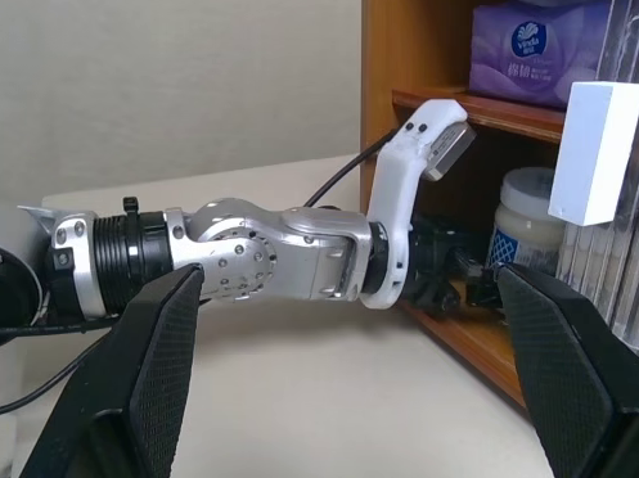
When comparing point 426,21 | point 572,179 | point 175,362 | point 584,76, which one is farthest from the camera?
point 426,21

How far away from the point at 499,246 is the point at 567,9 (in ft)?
0.439

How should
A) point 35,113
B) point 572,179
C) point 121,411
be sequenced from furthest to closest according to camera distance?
point 35,113 → point 572,179 → point 121,411

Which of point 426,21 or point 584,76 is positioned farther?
point 426,21

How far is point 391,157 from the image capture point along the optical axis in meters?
0.307

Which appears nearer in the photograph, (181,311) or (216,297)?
(181,311)

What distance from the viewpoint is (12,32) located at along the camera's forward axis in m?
0.791

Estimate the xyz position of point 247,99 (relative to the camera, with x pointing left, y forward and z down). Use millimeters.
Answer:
(139, 976, -268)

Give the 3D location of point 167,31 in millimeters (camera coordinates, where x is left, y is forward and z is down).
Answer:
(264, 876, -361)

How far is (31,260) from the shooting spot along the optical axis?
24.8 centimetres

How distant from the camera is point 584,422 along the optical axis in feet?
0.241

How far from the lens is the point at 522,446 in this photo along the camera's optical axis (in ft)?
0.956

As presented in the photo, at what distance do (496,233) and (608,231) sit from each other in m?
0.079

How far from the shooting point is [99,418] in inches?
2.54

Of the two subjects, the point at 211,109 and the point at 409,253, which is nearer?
the point at 409,253

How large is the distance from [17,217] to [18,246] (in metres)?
0.024

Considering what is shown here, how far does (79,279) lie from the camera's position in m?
0.256

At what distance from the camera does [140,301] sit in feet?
0.285

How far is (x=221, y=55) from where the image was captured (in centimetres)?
92.8

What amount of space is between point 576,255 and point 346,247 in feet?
0.401

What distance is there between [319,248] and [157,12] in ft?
2.427

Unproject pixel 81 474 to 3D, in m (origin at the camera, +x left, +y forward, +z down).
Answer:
(0.030, 0.062, 0.030)

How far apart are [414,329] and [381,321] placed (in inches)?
1.06
